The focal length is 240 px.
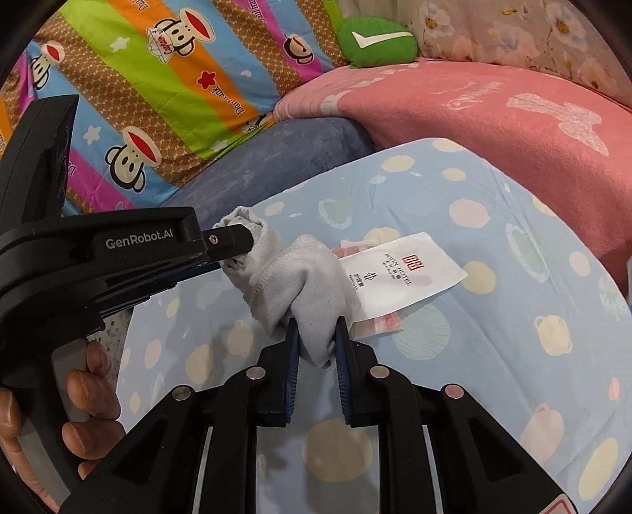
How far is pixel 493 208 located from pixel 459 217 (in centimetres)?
4.5

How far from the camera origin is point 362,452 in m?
0.13

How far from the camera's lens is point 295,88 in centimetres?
79.5

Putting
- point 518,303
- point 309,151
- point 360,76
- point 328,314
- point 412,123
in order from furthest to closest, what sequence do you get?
point 360,76, point 309,151, point 412,123, point 518,303, point 328,314

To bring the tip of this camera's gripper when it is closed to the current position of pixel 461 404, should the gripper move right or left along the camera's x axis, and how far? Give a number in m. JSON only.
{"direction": "right", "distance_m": 0.043}

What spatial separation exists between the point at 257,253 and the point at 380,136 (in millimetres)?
538

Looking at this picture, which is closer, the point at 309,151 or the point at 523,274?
the point at 523,274

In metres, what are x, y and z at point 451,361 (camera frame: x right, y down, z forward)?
(0.097, 0.069, 0.150)

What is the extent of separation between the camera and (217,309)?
27.9 cm

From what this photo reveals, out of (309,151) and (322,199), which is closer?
(322,199)

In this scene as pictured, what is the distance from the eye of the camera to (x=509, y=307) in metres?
0.15

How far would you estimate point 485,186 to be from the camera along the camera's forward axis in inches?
9.38

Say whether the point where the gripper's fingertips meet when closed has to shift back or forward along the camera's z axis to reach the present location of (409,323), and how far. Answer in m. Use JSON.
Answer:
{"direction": "forward", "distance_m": 0.053}

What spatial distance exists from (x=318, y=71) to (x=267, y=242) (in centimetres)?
103.1

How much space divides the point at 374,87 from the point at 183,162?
652 mm

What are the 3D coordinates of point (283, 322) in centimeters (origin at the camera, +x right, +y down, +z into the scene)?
(-2.0, 3.3, 13.7)

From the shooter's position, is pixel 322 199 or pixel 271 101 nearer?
pixel 322 199

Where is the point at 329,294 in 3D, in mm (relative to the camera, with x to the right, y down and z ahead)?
(6, 14, 123)

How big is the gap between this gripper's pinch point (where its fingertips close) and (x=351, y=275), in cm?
6.9

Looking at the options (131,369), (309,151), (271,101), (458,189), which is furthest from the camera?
(271,101)

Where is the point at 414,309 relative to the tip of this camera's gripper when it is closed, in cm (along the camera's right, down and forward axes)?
(7.8, -0.1, 5.9)

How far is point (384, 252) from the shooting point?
0.20 metres

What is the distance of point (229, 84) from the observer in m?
0.63

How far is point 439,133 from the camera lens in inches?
14.48

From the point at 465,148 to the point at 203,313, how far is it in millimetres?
490

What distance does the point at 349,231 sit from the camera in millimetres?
273

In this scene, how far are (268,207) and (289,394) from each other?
13.49 inches
